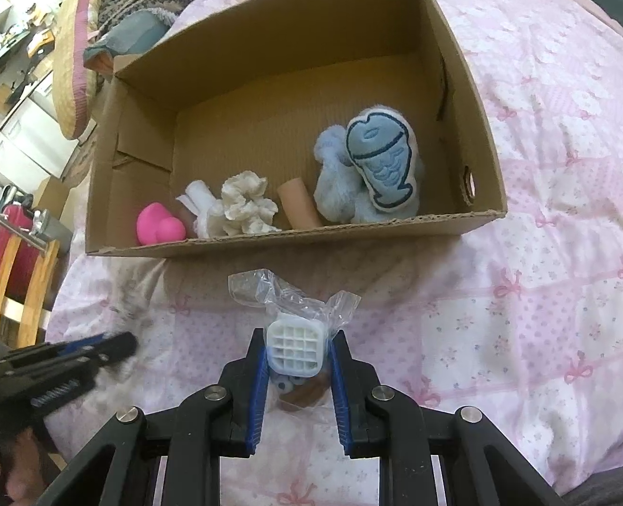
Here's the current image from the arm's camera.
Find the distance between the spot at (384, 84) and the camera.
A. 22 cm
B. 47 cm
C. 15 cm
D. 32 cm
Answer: A. 22 cm
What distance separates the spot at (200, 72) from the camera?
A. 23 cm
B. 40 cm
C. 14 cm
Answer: A. 23 cm
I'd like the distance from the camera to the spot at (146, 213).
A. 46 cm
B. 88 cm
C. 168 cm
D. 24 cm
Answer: D. 24 cm
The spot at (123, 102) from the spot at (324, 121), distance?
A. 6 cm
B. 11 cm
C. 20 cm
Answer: C. 20 cm
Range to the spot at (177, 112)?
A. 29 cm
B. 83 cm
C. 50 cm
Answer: A. 29 cm
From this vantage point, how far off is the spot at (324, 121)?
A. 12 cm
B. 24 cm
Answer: B. 24 cm
